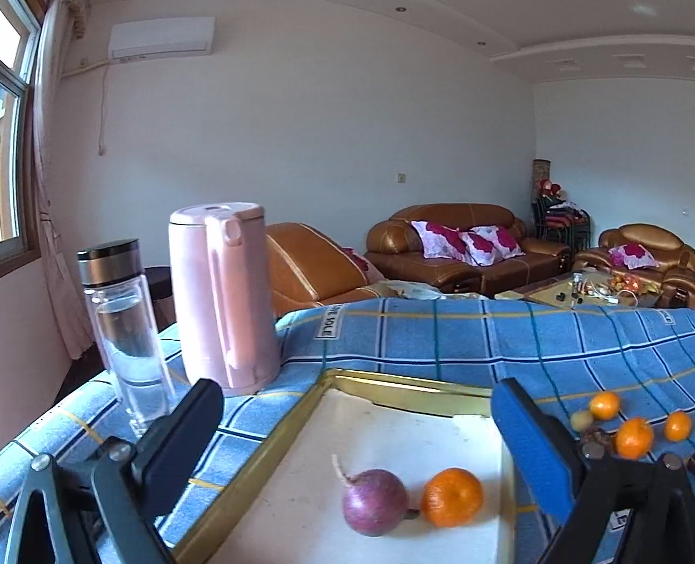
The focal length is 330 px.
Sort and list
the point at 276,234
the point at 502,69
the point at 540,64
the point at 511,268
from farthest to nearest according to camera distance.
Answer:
the point at 502,69 > the point at 540,64 > the point at 511,268 > the point at 276,234

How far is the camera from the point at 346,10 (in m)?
2.249

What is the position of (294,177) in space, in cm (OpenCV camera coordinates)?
(-41.9, -82.2, 248.1)

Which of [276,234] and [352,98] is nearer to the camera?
[276,234]

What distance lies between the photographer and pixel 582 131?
321.2cm

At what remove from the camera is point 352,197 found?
108.36 inches

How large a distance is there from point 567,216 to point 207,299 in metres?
4.074

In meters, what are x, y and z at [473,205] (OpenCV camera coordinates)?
(1.308, -0.806, 3.185)

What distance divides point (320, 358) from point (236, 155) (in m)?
2.209

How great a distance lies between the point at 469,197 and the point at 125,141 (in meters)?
3.344

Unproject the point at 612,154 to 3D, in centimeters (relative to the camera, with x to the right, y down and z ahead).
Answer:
(333.7, -165.3, 291.9)

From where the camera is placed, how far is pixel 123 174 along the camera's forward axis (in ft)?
6.015

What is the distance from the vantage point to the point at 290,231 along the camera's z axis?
1.485m

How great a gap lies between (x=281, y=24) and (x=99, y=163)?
1781 mm

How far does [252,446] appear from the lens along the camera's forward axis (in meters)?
0.290

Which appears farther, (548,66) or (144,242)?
(548,66)

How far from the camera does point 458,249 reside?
2481 millimetres

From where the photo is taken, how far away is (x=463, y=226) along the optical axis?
2.971 m

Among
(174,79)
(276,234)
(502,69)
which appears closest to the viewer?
(276,234)

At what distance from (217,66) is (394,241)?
2.002 meters

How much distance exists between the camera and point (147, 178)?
193.9 cm

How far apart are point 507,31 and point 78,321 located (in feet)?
15.441

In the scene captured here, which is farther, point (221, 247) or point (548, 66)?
point (548, 66)
